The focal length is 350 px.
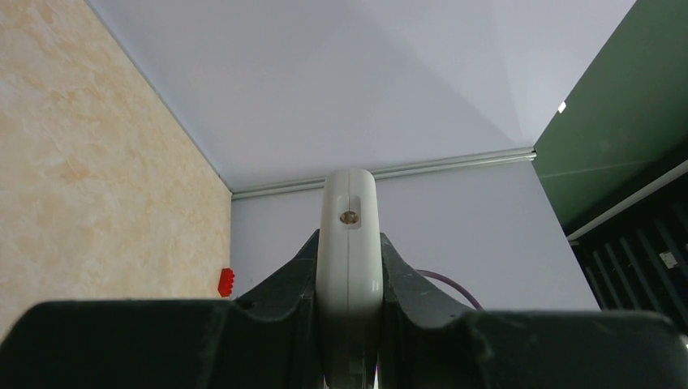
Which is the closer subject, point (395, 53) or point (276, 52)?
point (276, 52)

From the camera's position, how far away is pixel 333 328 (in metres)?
0.088

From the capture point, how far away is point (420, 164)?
1.091 meters

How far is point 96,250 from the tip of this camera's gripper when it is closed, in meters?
0.443

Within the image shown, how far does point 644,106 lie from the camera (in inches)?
59.46

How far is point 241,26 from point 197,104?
22.6 centimetres

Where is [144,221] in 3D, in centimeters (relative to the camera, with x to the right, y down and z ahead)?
(-33.2, 4.4, 56.4)

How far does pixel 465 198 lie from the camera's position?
3.466 feet

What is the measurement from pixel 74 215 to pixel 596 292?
3.028 meters

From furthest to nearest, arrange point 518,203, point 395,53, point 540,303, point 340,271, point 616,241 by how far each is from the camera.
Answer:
point 616,241 > point 518,203 > point 540,303 > point 395,53 > point 340,271

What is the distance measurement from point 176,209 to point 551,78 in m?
0.888

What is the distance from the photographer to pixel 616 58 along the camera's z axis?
1259mm

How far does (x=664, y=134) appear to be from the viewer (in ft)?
5.569

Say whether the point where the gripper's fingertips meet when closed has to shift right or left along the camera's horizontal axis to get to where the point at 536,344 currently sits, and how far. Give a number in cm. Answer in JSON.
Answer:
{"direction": "right", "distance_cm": 1.7}

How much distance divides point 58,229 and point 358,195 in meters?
0.439

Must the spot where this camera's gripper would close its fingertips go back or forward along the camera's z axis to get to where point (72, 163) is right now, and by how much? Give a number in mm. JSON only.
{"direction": "forward", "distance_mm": 277}

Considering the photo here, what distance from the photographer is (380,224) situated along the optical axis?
3.349 feet

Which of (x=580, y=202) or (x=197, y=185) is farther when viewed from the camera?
(x=580, y=202)

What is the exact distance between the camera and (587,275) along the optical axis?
2.539m

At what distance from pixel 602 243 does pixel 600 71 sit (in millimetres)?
1592

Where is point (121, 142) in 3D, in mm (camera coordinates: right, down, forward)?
(-349, -80, 531)

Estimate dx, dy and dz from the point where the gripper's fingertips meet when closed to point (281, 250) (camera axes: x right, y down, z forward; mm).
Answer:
(-194, 140, 856)

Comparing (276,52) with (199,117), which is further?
(199,117)

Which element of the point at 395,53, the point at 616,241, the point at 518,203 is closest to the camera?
the point at 395,53

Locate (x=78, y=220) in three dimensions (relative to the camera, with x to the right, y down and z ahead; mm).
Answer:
(-331, 32, 423)

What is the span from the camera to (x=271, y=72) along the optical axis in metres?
0.703

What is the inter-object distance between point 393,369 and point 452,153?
104.7cm
